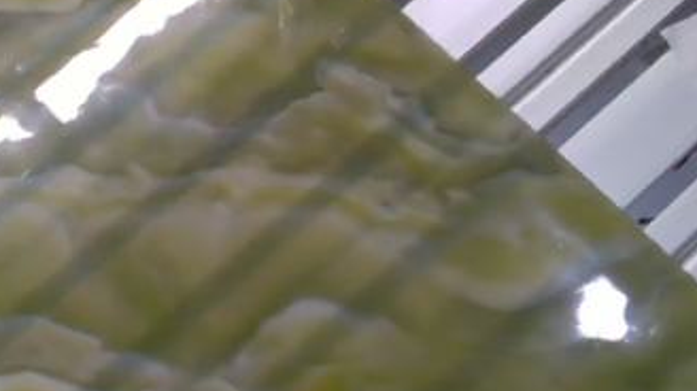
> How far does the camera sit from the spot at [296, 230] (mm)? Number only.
344
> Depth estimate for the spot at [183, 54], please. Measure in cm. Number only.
36.7
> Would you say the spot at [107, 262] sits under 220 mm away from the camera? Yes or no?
No
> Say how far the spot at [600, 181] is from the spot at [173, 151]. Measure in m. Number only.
0.154
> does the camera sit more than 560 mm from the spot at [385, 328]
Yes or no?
No
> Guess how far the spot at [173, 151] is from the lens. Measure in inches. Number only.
13.9
